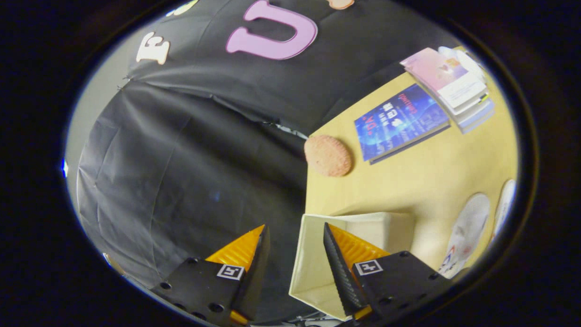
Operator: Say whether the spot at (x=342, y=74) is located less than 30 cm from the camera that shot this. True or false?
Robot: False.
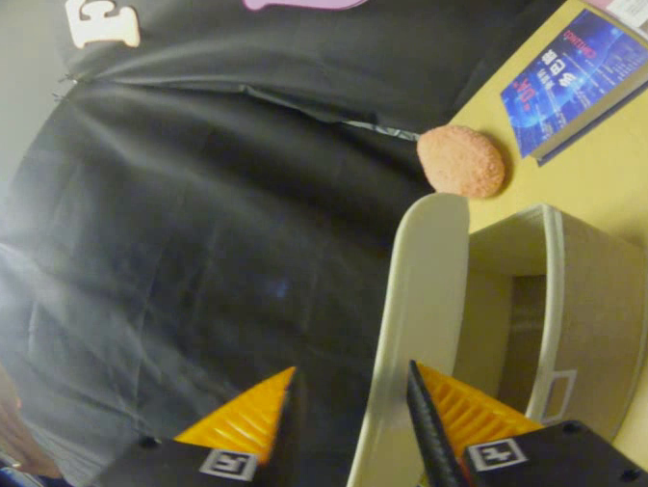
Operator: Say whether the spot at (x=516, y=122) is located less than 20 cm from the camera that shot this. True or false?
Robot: False.
